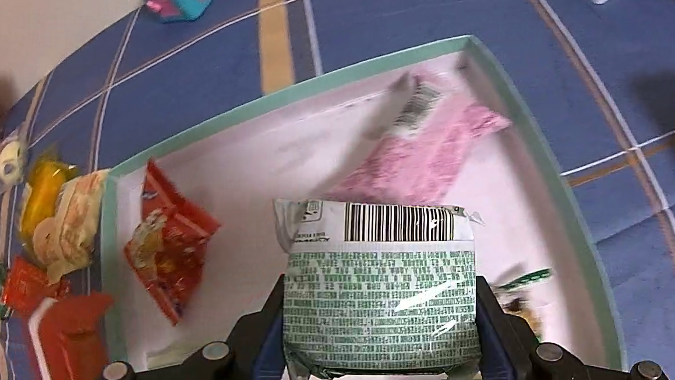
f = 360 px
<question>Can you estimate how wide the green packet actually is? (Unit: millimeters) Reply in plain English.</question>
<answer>The breadth of the green packet is about 55 mm.</answer>
